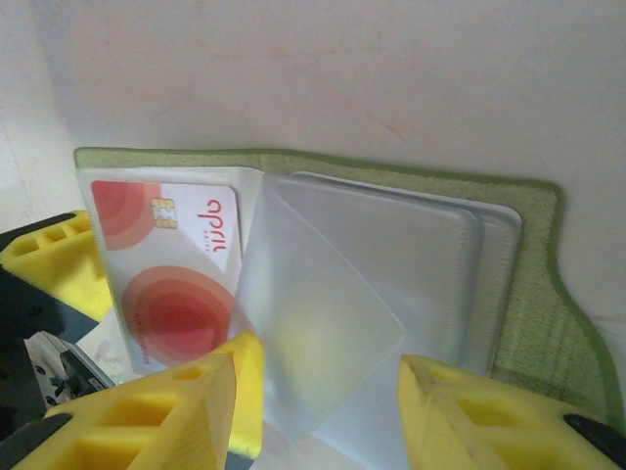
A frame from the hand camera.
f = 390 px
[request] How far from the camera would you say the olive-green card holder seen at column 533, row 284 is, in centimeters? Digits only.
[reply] 8.6
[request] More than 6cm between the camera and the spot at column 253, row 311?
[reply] Yes.
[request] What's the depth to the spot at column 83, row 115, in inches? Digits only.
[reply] 8.6
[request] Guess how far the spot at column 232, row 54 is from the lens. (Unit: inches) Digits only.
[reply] 5.0
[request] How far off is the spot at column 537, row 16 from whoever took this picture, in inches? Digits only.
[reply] 2.8
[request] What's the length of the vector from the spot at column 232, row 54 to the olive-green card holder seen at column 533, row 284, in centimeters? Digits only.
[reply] 11.2
